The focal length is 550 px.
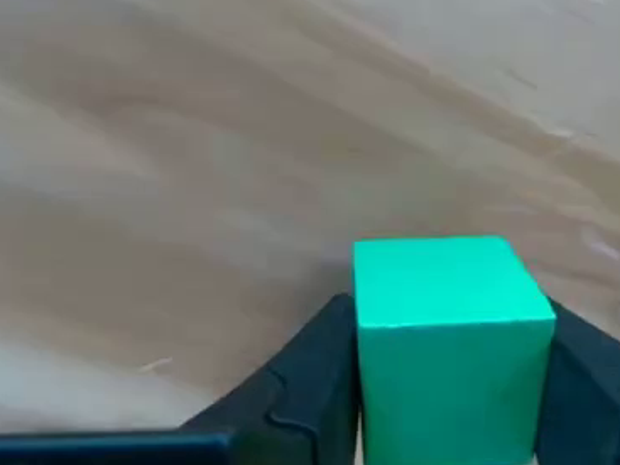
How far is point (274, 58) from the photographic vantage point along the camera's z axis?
0.332 ft

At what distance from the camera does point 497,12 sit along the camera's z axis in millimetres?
101

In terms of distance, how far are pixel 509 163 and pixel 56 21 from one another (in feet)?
0.291

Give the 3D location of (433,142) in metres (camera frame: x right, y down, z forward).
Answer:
(0.026, -0.018, 0.111)

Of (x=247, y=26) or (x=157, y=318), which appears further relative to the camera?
(x=157, y=318)

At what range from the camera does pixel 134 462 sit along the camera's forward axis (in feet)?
0.124

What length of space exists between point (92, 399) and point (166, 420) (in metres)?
0.017

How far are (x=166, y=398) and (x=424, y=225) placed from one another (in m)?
0.070

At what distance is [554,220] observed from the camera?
0.121 m

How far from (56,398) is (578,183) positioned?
0.124 meters

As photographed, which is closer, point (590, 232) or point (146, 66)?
point (146, 66)

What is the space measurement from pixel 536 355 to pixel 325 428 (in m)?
0.035

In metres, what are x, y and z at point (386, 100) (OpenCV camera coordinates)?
(0.015, -0.026, 0.106)

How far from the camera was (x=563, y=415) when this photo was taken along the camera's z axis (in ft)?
0.243

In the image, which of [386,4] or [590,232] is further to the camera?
[590,232]

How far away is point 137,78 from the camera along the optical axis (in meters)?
0.101

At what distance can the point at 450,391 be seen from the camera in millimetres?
84

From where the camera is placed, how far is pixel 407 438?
88 mm

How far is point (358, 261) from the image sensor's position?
103 mm

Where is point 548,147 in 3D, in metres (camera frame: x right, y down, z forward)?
(0.052, -0.018, 0.114)

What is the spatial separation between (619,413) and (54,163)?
9.9cm
